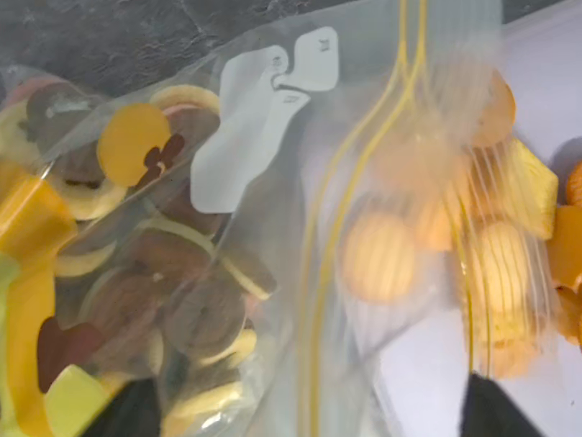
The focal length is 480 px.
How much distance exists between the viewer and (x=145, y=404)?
0.106 m

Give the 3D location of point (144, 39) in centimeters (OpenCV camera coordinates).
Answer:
(-6.7, -7.7, 21.4)

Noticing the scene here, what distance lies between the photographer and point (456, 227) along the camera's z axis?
0.240 metres

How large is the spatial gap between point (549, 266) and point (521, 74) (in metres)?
0.099

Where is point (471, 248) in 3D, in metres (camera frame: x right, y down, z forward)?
(0.088, 0.012, 0.238)

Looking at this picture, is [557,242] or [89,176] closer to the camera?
[89,176]

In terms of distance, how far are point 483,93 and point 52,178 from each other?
19.9 cm

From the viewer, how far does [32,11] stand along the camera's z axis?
0.202 metres

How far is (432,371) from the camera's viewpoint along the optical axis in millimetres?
260

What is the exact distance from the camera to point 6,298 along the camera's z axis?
15.8 centimetres

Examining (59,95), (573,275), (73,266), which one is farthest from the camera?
(573,275)

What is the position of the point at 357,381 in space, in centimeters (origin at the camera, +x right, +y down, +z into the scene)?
(3.3, 7.2, 25.0)

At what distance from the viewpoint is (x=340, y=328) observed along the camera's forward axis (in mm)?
244

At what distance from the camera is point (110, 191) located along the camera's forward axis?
15.8 cm

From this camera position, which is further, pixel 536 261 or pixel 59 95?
pixel 536 261

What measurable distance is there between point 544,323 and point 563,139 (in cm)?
9.7

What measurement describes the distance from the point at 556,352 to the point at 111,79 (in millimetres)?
270

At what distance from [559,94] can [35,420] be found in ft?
0.933

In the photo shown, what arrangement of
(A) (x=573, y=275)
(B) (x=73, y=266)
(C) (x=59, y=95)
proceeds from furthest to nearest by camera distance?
1. (A) (x=573, y=275)
2. (C) (x=59, y=95)
3. (B) (x=73, y=266)

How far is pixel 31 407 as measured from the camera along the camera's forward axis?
0.515 ft

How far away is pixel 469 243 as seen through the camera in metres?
0.239

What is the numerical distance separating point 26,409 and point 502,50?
260mm
